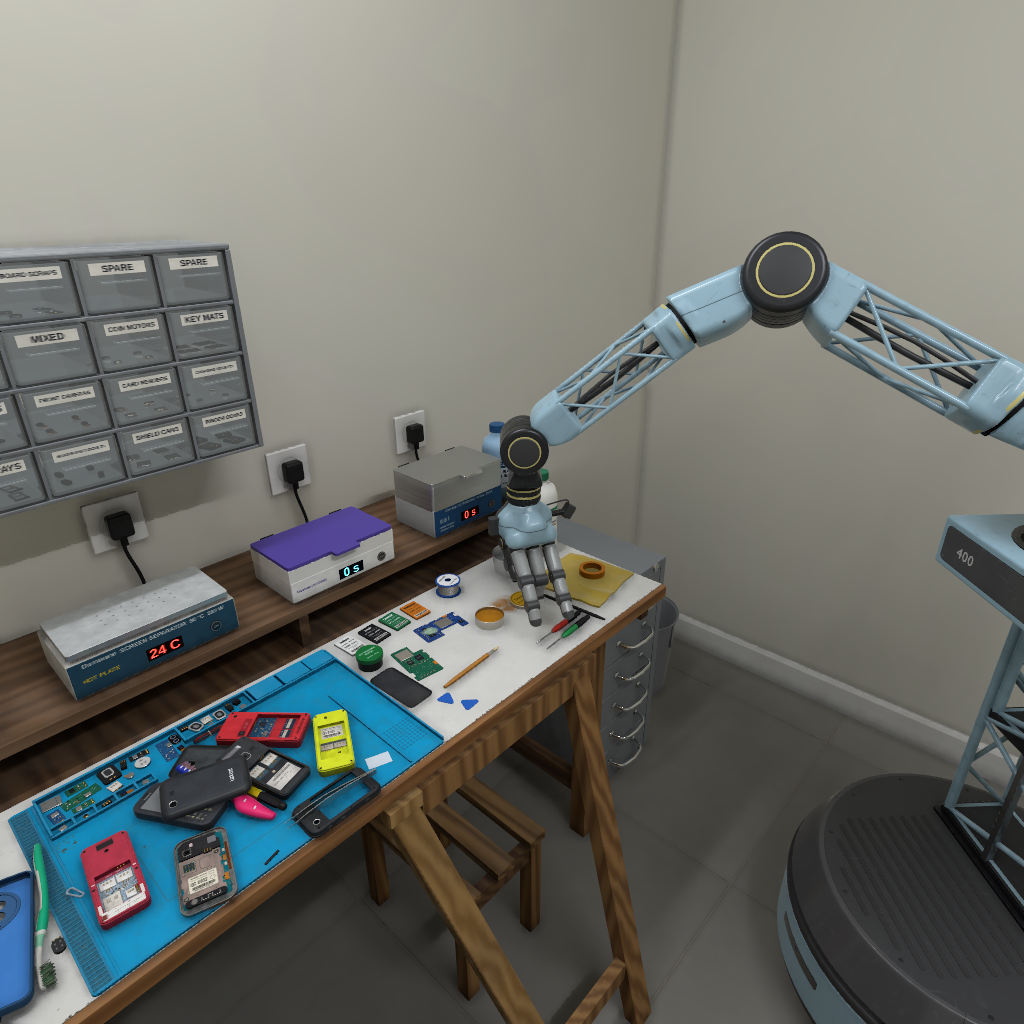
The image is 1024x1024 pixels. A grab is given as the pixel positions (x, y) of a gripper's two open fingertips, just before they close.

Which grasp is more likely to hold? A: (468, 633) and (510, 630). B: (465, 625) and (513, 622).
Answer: B

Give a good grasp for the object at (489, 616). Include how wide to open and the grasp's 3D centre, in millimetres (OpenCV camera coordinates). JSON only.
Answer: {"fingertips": [[468, 620], [509, 619]], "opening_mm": 73, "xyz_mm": [-40, 193, 1196]}

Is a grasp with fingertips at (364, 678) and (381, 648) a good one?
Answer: Yes

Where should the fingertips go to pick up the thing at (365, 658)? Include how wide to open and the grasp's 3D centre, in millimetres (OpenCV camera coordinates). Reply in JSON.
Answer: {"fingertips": [[350, 665], [389, 659]], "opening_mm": 62, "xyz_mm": [-230, 243, 1085]}

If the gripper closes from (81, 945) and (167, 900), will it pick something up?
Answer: No

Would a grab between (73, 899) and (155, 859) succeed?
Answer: Yes

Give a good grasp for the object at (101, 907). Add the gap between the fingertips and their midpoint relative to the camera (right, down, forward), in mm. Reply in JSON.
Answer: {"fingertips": [[77, 900], [151, 860]], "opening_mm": 74, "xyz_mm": [-439, 408, 744]}

